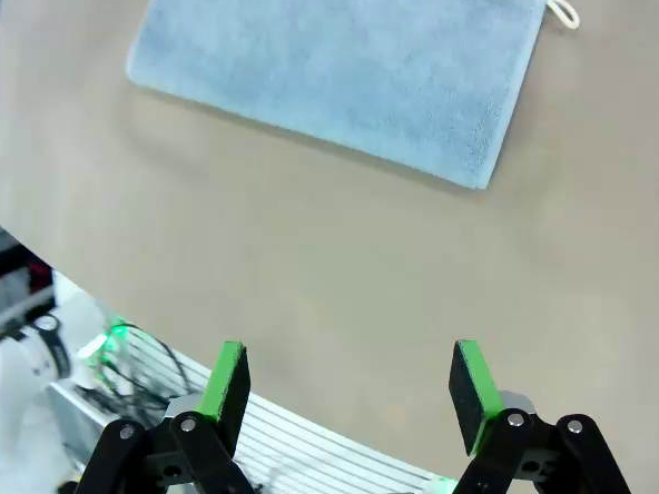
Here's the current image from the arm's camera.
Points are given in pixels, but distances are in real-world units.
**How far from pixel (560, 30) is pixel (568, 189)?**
approx 119 mm

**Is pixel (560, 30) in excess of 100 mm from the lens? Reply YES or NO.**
YES

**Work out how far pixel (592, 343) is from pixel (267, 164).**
Close to 317 mm.

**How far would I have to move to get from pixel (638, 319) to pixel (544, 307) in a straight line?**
It comes to 89 mm.

